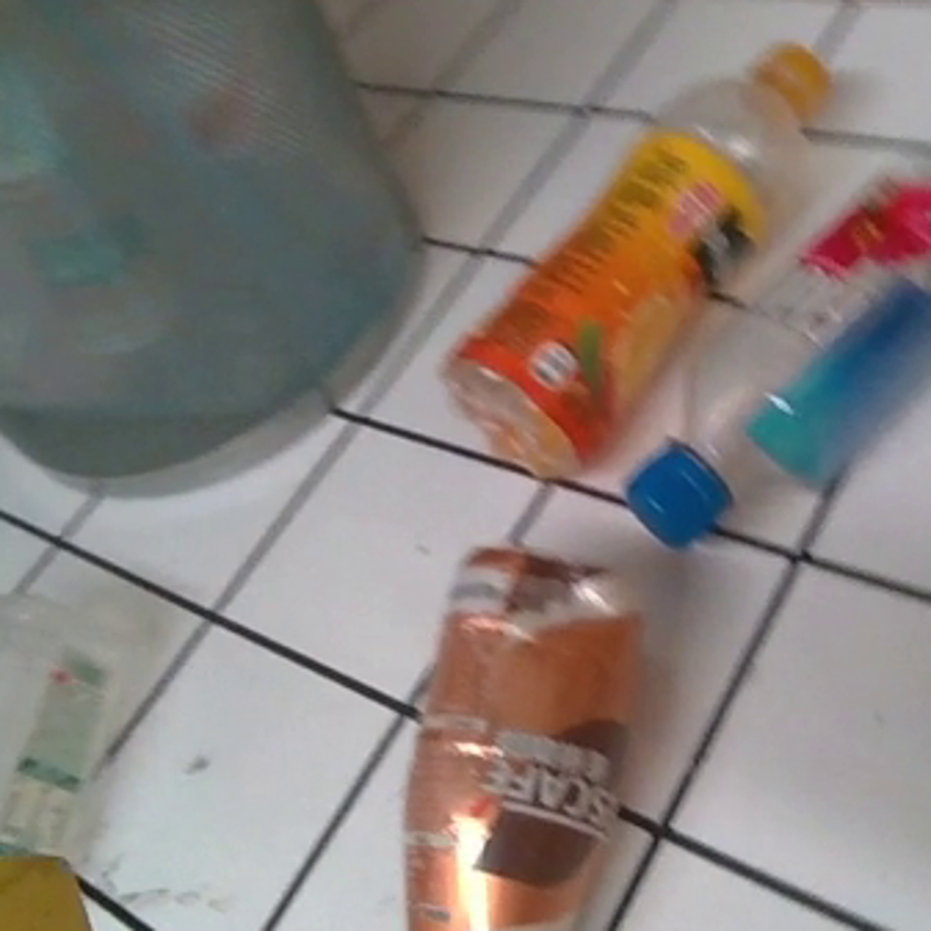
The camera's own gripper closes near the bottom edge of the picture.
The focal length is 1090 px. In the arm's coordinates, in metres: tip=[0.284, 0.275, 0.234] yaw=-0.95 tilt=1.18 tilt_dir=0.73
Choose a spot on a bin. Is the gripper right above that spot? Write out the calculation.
Bin: pixel (40, 161)
Going straight down, the gripper lands: below the picture
Gap right in the picture: about -0.184 m
Gap up in the picture: about 0.256 m
Picture right, in the arm's axes = (cos(yaw), sin(yaw)) = (cos(-0.95), sin(-0.95)) = (0.582, -0.813)
Picture up, in the arm's axes = (-sin(yaw), cos(yaw)) = (0.813, 0.582)
Move = gap right * picture right + gap up * picture up = -0.184 * (0.582, -0.813) + 0.256 * (0.813, 0.582) = (0.101, 0.299) m
Goal = tip + move = (0.284, 0.275) + (0.101, 0.299) = (0.385, 0.574) m
Length of the move = sqrt(0.101^2 + 0.299^2) = 0.316 m
Lined up (within 0.02 m)? 0.316 >= 0.02, so no
